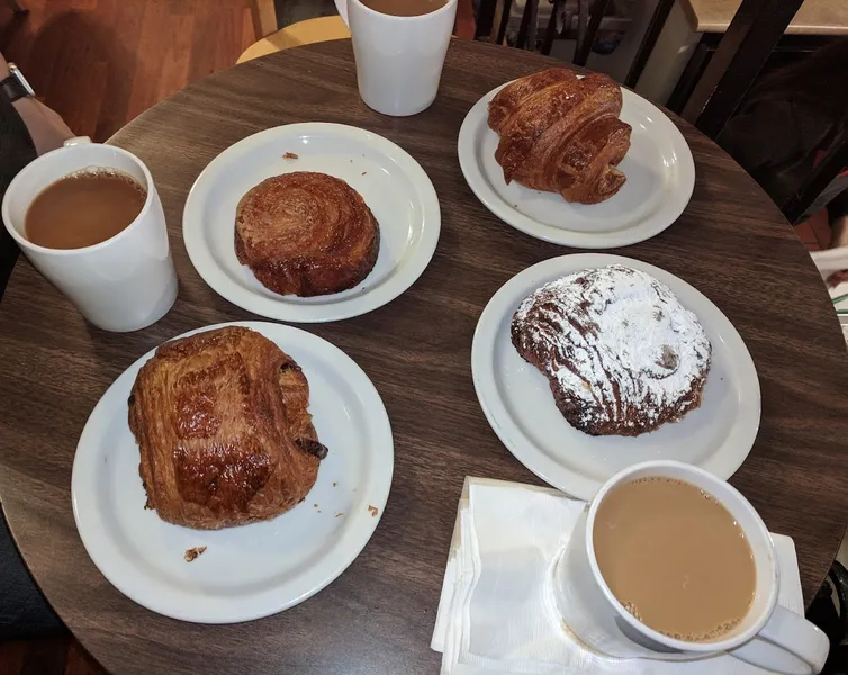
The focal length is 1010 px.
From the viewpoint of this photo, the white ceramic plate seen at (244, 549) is 52.9 centimeters away.
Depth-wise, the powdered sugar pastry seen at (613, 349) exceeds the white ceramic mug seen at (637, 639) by 11.7 centimeters.
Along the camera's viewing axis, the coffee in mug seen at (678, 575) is 46.8 centimeters out.
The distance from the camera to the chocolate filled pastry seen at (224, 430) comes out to 50.2 centimeters.
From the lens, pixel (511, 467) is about 56.4 centimeters away.
